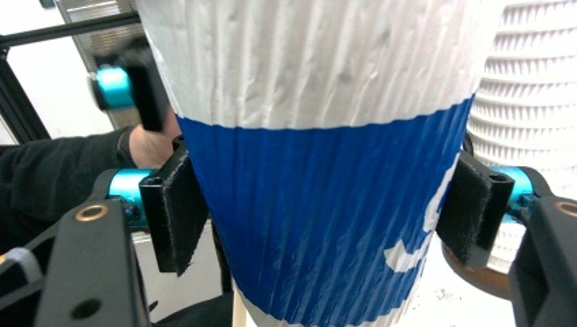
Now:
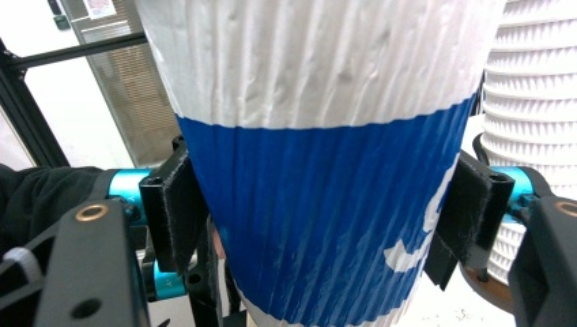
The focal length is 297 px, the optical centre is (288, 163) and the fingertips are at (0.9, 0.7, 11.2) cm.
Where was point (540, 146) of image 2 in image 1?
[526, 130]
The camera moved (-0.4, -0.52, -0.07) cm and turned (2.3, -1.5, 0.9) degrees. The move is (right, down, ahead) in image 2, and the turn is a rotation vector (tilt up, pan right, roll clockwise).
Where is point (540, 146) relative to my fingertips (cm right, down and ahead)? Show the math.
Match in image 1: (526, 130)
Lens distortion: small
Without the rotation = (526, 130) rotated by (-2.3, 1.5, -0.9) degrees = (538, 138)
Parallax in y = 138 - 146 = -8 px, too small to triangulate
Depth: about 19.2 cm
Right of the camera: about 16.5 cm
Down from the camera: about -1.1 cm
Offset = (right, down, depth) - fingertips = (16.5, -1.1, 19.2) - (0.9, 0.7, 11.2) = (15.6, -1.8, 8.0) cm
Between the fingers? no
